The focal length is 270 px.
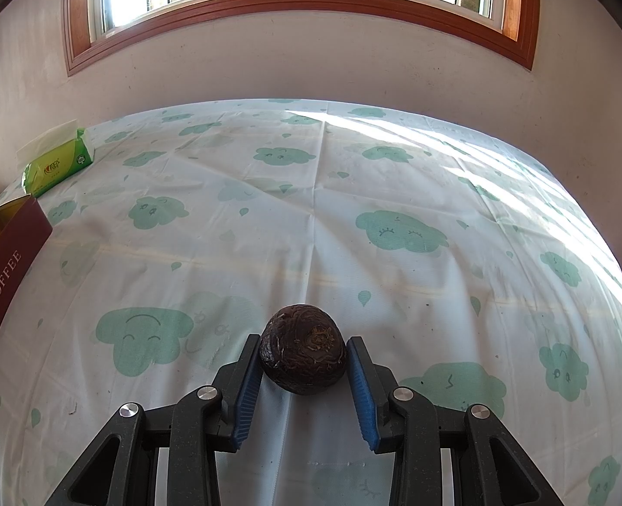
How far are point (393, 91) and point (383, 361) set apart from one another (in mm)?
693

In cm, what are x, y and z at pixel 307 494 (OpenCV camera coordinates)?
(-0.1, 9.8, 7.6)

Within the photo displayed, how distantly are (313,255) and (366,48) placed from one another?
2.102 ft

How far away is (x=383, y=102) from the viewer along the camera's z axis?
2.010ft

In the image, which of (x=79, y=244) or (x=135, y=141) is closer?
(x=79, y=244)

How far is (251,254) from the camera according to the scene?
16.7 cm

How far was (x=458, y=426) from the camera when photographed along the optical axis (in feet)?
0.199

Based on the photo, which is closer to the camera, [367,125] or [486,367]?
[486,367]

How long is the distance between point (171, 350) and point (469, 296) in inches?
7.08

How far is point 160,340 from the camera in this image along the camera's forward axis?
0.401ft

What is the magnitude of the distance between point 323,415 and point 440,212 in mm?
186

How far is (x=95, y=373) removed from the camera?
10.2 centimetres

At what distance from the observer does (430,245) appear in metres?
0.180

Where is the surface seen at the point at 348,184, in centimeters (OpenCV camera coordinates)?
(3.3, -6.1, 23.1)

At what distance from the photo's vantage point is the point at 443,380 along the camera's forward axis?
4.41 inches

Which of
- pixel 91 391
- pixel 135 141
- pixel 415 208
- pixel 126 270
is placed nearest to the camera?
pixel 91 391

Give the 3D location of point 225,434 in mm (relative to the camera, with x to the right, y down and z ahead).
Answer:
(-24, 50, 59)

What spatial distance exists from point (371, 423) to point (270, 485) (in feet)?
0.187

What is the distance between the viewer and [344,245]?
17.5cm

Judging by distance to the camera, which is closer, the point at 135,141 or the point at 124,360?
the point at 124,360

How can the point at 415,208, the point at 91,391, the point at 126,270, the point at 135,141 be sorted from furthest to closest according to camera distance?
the point at 135,141 > the point at 415,208 > the point at 126,270 > the point at 91,391

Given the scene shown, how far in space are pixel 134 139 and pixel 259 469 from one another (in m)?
0.465

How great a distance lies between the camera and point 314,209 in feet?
0.661
